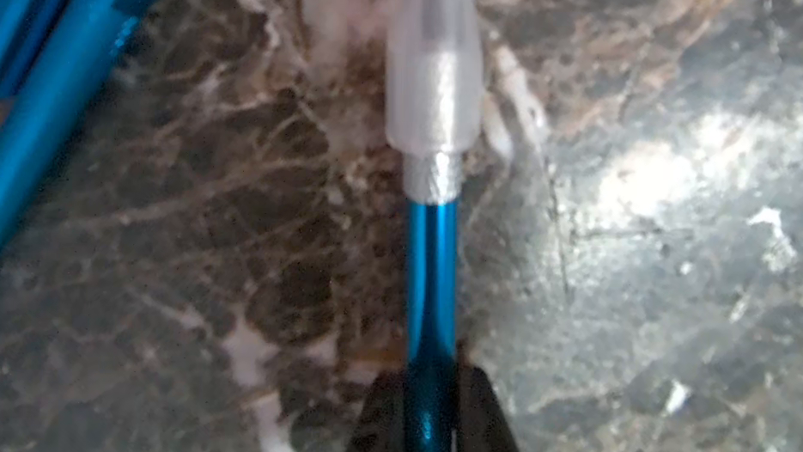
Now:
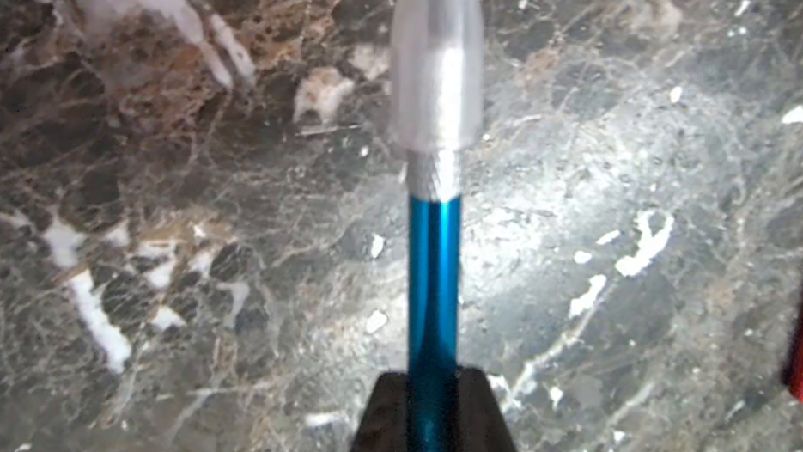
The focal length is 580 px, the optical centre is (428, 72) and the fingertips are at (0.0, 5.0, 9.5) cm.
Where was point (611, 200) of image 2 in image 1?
out of view
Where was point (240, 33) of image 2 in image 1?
[536, 80]
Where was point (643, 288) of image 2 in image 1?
out of view
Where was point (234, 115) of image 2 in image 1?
[507, 200]
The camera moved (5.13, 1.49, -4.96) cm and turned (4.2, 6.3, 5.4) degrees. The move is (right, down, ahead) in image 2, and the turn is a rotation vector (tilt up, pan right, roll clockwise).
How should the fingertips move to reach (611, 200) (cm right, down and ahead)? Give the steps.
Same point in image 1: out of view, so can't triangulate
Depth: about 16.4 cm
Right of the camera: about 5.2 cm
Down from the camera: about 3.4 cm
Offset = (right, down, depth) - fingertips = (5.2, 3.4, 16.4) - (0.0, 5.0, 9.5) = (5.2, -1.6, 6.9) cm
Between the fingers? no
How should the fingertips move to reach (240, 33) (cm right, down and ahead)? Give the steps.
Same point in image 1: (536, 80)
Lens distortion: small
Corrected for the turn = (536, 80) rotated by (-4.2, -6.3, -5.4) degrees = (474, 115)
Shift in x = 474 - 240 = 234 px
Pixels from centre = 474 - 428 = 46 px
Depth = (focal length * move right - pixels from centre * move ahead) / shift = (580 * 5.13 - 46 * (-4.96)) / 234 = (2975.4 - (-228.16)) / 234 = 3203.56 / 234 = 13.7 cm
Right of the camera = (x - centre x) * depth / focal length = (240 - 428) * 13.7 / 580 = -4.4 cm
Down from the camera = (y - centre y) * depth / focal length = (33 - 72) * 13.7 / 580 = -0.9 cm
Offset = (right, down, depth) - fingertips = (-4.4, -0.9, 13.7) - (0.0, 5.0, 9.5) = (-4.4, -5.9, 4.2) cm
Between the fingers? no
